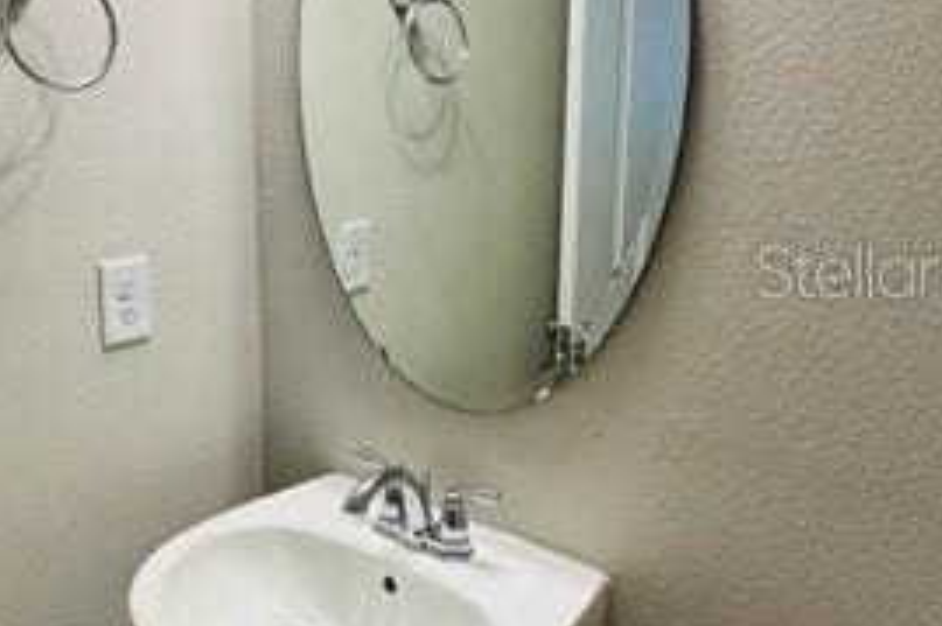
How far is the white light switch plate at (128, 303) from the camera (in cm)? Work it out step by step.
Edges: (122, 256), (129, 347)
Real span ≈ 12.7 cm
Span in the image = sqrt((129 - 122)^2 + (347 - 256)^2) = 91 px
Focal length ≈ 1090 px
Depth = focal length * real span / span in the image = 1090 * 12.7 / 91 = 152.1 cm
